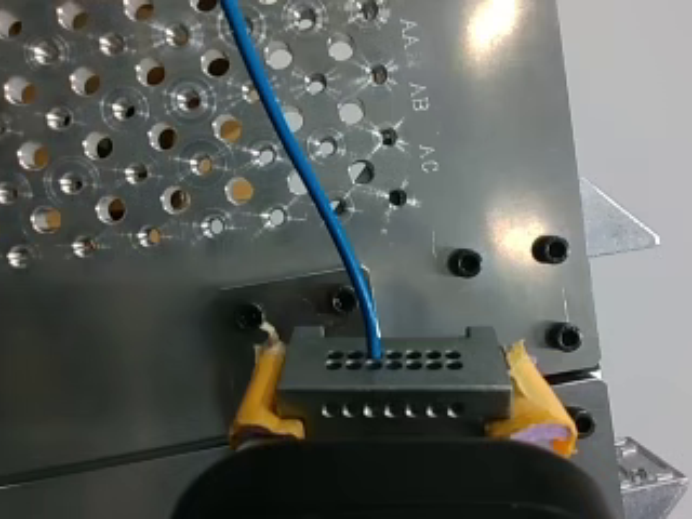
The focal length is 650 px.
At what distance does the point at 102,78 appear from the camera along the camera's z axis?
210 mm

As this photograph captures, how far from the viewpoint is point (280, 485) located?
0.271ft

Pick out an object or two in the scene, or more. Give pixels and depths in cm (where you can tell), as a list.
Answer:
- tabletop (85, 325): 21.4 cm
- cable (308, 174)
- connector (392, 375): 12.3 cm

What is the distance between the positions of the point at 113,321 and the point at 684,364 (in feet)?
0.708

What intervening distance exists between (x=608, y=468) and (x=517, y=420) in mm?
124

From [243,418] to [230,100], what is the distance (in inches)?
4.74

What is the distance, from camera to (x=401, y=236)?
0.708 feet

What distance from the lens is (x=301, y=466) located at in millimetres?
86

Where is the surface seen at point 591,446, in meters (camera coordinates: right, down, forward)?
(0.085, 0.064, 0.219)

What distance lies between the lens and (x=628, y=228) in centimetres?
23.6

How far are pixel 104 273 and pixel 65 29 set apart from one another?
0.250 ft

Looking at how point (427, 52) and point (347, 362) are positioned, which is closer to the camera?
point (347, 362)

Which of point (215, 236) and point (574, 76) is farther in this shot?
point (574, 76)

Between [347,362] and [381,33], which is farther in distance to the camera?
[381,33]

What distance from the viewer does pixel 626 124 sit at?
0.241 m

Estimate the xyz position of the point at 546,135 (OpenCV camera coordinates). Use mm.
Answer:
(67, -42, 216)

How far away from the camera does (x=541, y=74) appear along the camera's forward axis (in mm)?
215

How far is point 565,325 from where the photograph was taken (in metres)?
0.216
